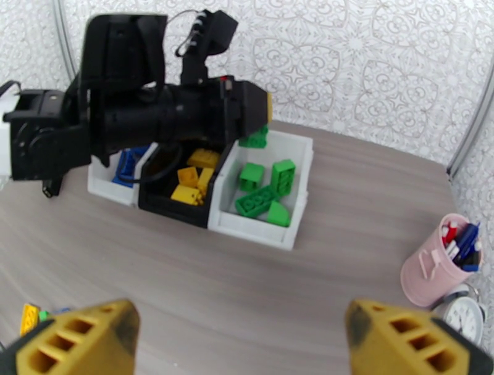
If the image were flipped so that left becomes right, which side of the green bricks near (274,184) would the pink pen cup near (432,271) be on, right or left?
left
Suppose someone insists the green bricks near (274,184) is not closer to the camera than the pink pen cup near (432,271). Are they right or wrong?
right
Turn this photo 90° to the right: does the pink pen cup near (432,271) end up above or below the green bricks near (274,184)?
below
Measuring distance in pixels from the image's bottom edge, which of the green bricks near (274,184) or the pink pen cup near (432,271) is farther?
the green bricks
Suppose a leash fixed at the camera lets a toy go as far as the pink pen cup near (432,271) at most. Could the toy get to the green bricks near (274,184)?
no
